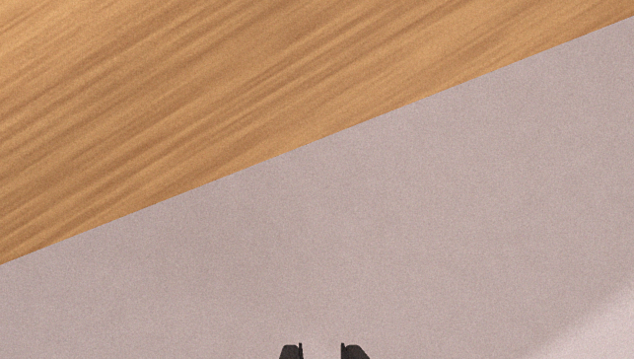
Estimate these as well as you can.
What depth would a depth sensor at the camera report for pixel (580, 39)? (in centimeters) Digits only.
16.5
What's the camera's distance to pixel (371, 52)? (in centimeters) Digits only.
16.4
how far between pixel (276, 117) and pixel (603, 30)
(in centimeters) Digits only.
7.9
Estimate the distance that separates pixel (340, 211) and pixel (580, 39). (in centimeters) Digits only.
6.9
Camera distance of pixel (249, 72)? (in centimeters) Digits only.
16.4
